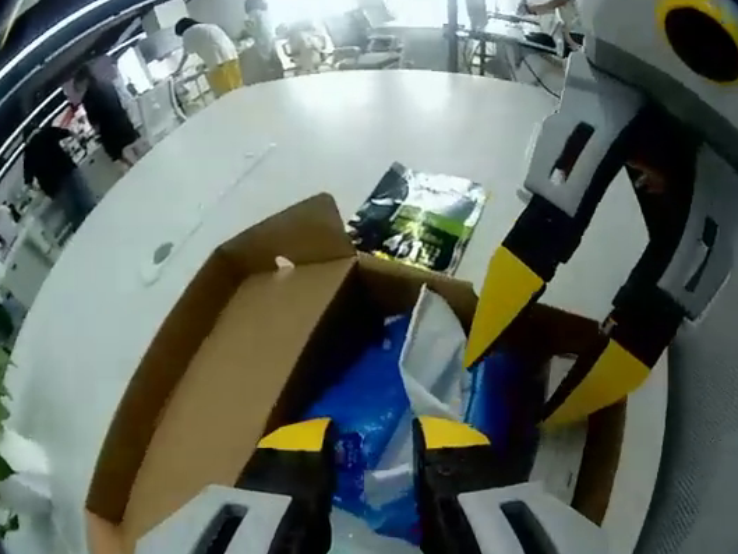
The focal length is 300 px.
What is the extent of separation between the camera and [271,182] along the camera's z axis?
37.8 centimetres

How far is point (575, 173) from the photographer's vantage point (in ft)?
0.248

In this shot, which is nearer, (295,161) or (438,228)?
(438,228)

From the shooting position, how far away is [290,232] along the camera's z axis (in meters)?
0.181

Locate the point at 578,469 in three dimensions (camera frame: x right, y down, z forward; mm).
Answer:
(101, 91, 91)

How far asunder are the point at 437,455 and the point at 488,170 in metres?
0.336

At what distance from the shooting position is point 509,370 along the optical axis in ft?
0.432

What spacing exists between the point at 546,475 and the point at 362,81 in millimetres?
765

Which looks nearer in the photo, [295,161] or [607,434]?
[607,434]

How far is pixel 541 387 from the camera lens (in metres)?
0.128

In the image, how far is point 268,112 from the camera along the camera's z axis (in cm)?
57.6

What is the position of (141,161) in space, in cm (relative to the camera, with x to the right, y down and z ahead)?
(-70.0, -36.5, 65.4)

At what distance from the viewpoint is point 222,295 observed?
0.244 metres

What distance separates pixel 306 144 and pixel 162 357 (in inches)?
14.52

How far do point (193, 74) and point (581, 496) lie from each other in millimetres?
4050

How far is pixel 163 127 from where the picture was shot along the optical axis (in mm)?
1726

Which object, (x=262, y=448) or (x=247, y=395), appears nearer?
(x=262, y=448)

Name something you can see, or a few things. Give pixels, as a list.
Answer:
- open shoe box [212,417]
